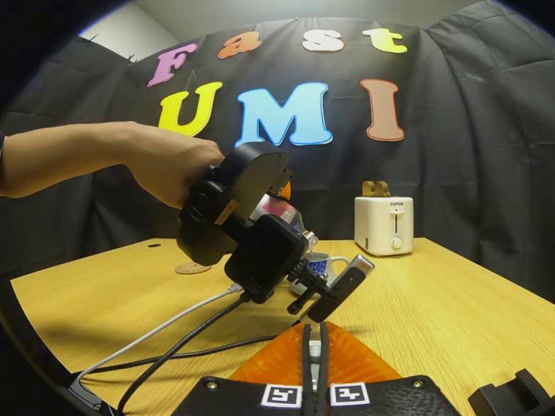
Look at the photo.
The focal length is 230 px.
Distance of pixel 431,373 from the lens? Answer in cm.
Approximately 10.6 centimeters.
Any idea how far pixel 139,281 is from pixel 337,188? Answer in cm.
About 63.9 centimeters, straight-line.
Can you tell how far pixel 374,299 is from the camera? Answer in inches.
Roughly 11.1 inches.
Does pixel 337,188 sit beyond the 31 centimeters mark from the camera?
yep
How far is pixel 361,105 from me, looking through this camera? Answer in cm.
Its depth is about 68.9 centimeters.
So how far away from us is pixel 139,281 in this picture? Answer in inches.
The camera is 15.5 inches from pixel 139,281.
